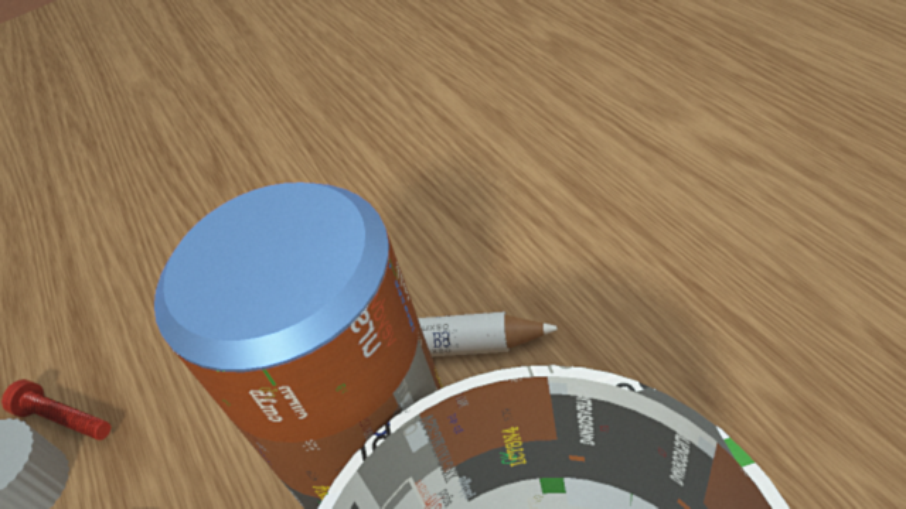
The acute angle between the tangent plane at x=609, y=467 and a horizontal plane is 89 degrees.
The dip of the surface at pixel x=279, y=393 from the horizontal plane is 90 degrees.
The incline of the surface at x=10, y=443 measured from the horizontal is 0 degrees.
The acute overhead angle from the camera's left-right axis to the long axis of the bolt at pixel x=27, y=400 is 24 degrees.
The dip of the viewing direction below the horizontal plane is 47 degrees.
